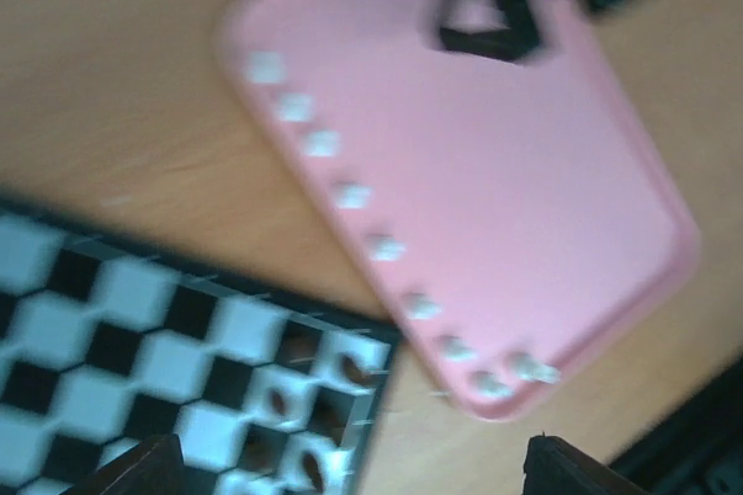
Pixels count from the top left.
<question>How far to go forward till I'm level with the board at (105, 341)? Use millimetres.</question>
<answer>Around 151 millimetres to go.</answer>
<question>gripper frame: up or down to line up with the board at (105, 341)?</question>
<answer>Move the gripper down.</answer>
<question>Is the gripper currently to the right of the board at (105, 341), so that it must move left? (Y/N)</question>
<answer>Y</answer>
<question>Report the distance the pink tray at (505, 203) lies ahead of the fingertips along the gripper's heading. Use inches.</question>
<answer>Estimated 9.9 inches.</answer>
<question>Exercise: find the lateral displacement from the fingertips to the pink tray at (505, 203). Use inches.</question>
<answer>About 4.1 inches right.</answer>
